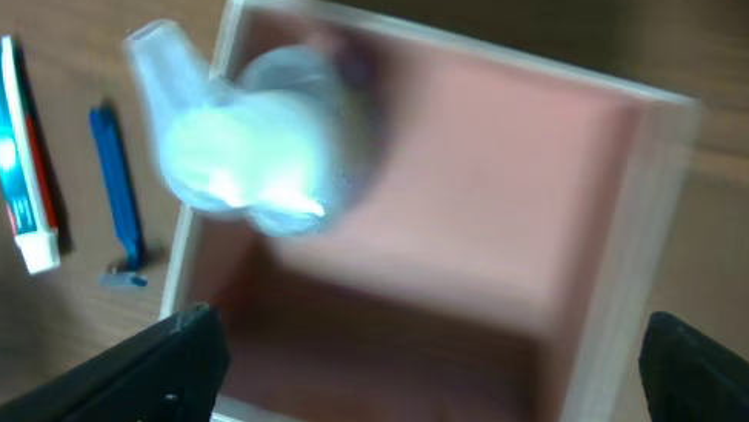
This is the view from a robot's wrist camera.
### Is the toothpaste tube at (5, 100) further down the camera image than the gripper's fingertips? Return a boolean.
false

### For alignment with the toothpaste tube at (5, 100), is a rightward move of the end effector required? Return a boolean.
false

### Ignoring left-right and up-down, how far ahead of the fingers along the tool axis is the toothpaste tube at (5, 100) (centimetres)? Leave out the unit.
22.4

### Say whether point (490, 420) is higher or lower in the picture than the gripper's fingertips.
lower

